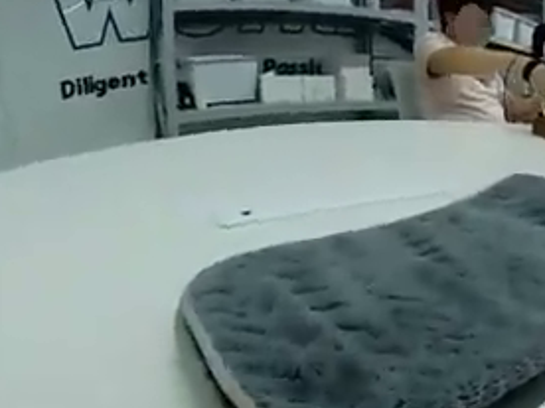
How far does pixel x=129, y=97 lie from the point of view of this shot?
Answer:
7.9 feet
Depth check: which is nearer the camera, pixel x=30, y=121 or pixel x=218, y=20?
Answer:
Pixel x=30, y=121
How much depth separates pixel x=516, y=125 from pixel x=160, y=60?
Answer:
3.4 feet
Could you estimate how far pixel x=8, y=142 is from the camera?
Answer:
7.0 feet
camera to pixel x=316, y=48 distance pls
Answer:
9.3 feet
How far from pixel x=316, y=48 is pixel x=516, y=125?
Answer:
5.9 feet
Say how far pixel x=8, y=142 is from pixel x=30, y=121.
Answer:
0.6 feet
